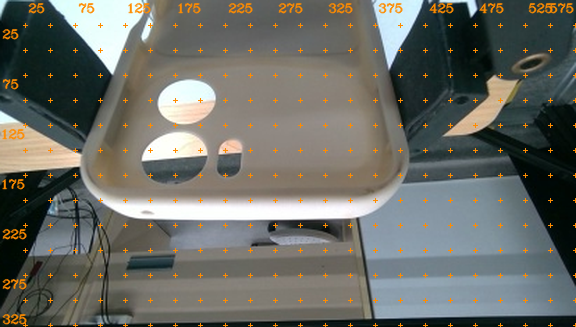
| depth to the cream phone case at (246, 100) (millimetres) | 85 |
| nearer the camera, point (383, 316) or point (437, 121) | point (437, 121) |
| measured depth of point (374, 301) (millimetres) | 1093 |
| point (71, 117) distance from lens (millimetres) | 74 |
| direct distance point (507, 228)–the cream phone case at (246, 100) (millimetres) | 1433 |
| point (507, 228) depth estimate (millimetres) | 1183 |
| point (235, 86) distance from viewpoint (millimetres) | 88 |
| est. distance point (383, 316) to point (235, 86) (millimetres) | 1177 |
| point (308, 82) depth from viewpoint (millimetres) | 88 |
